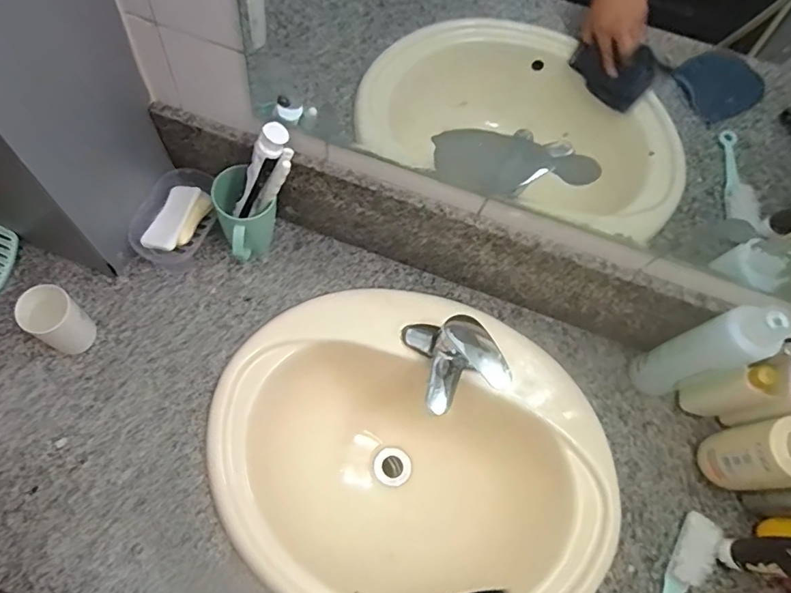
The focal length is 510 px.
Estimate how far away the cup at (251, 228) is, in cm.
70.4
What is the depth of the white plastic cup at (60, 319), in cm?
64.9
